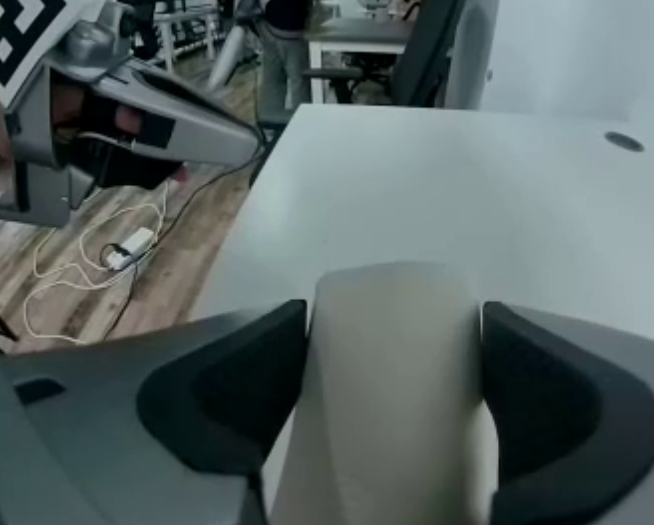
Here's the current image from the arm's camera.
<question>Determine whether the spot at pixel [264, 238] is located at a distance greater than 33 cm from the camera. (Y/N)</question>
<answer>N</answer>
<question>I'm trying to tell which is farther from the camera, the spot at pixel [310, 200] or the spot at pixel [256, 266].</question>
<answer>the spot at pixel [310, 200]</answer>
<question>Which sits closer to the camera, the spot at pixel [609, 292] or the spot at pixel [625, 214], in this frame?</question>
<answer>the spot at pixel [609, 292]</answer>
<question>How far is the spot at pixel [411, 298] from where the picture was taken?</question>
<answer>9.0 cm</answer>
<question>What is the distance between the camera and the spot at pixel [649, 92]?</question>
<answer>27.1 cm</answer>
<question>Could you tell me how far apart the spot at pixel [256, 266] and the spot at pixel [411, 298] really are?</question>
<answer>14.5 cm</answer>
<question>How far off is the spot at pixel [264, 238] from the spot at pixel [310, 200]?</question>
<answer>5.5 cm</answer>
